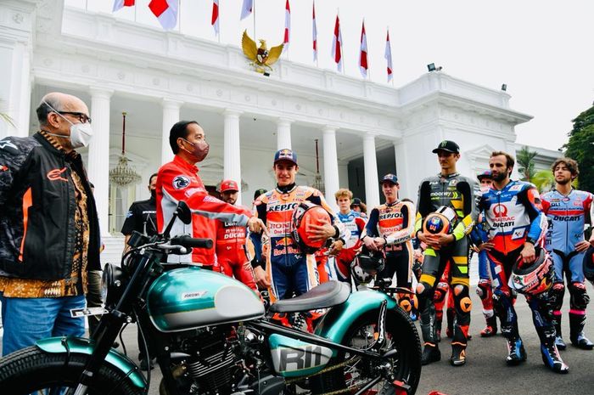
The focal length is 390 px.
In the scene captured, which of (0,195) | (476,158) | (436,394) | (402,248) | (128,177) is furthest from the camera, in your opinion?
(476,158)

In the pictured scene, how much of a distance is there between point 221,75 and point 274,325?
52.0ft

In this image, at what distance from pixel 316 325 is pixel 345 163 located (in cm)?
2581

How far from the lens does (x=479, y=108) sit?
74.3ft

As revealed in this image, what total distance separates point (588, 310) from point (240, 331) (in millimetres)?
6733

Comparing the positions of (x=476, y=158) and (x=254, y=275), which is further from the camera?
(x=476, y=158)

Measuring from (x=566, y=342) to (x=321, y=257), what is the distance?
3.03m

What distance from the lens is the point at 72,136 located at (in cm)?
234

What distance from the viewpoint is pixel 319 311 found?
263cm

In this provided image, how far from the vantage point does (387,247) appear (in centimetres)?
544

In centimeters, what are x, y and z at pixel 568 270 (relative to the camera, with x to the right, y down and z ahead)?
(337, 91, 480)

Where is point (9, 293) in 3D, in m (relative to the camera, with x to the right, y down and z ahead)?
(-1.53, 0.51, 2.05)

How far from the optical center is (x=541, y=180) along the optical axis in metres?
29.0

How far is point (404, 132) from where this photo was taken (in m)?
22.9

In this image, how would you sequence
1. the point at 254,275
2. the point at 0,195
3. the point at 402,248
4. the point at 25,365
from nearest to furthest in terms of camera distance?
1. the point at 25,365
2. the point at 0,195
3. the point at 254,275
4. the point at 402,248

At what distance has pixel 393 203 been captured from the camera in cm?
589

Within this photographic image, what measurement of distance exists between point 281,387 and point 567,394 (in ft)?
7.65

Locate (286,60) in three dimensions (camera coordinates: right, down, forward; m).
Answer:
(-0.53, -6.77, 19.14)

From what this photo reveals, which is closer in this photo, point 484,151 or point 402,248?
point 402,248

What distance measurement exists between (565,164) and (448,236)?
2.40m

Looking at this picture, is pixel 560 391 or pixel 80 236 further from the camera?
pixel 560 391

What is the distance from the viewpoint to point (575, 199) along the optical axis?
5016 millimetres

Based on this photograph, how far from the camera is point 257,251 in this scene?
12.7 feet
